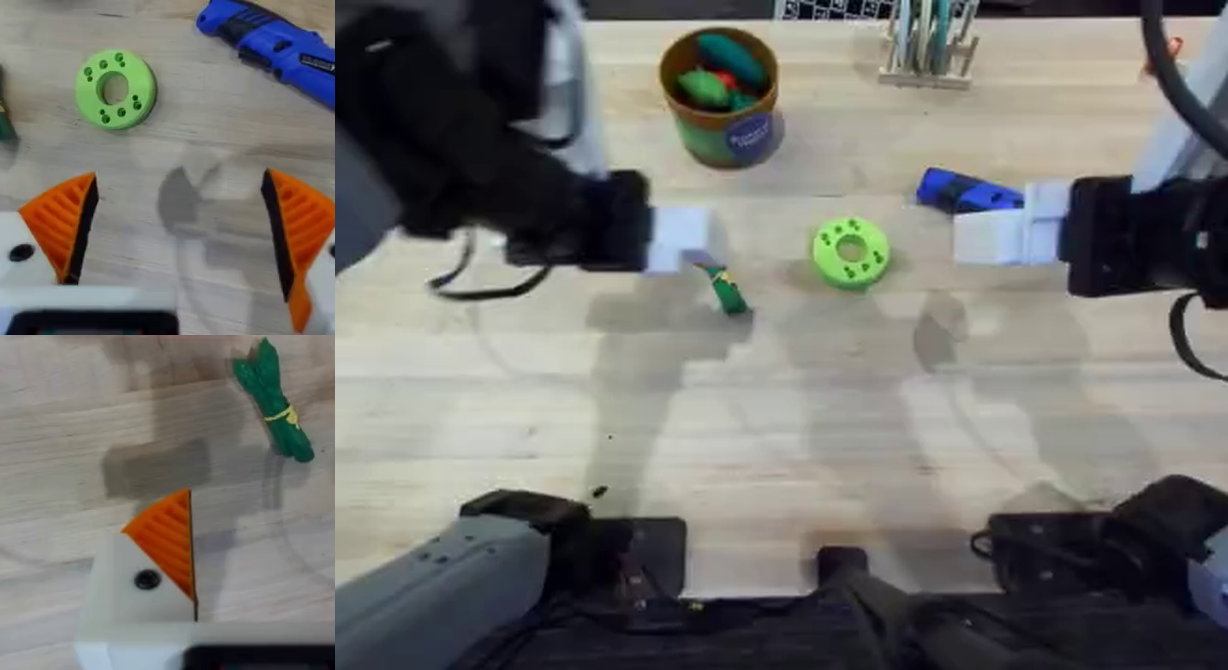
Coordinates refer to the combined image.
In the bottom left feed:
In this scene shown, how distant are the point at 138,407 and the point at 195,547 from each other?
0.449 feet

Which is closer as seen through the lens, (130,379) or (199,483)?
(130,379)

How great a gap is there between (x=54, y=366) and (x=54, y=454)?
2.67 inches

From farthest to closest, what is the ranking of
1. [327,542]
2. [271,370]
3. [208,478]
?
[327,542] > [208,478] > [271,370]

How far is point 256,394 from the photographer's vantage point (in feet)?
0.909

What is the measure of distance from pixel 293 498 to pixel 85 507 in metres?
0.192

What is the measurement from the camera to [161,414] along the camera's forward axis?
0.933ft

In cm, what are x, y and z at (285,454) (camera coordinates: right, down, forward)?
(10.5, -4.3, 29.5)

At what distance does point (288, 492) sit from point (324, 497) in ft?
0.124

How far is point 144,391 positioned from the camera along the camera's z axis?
0.913 feet

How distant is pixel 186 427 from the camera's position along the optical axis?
0.289 meters

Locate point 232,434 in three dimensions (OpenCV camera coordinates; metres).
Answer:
(0.057, -0.060, 0.294)

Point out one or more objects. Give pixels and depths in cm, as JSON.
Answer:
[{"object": "vegetable", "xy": [276, 403], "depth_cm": 27.3}]

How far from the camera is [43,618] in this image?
0.325m

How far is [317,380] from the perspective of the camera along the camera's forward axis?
288 mm

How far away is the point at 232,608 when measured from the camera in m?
0.343

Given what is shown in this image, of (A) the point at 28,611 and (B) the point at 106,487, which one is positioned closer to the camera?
(B) the point at 106,487

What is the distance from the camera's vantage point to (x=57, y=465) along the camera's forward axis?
288 millimetres
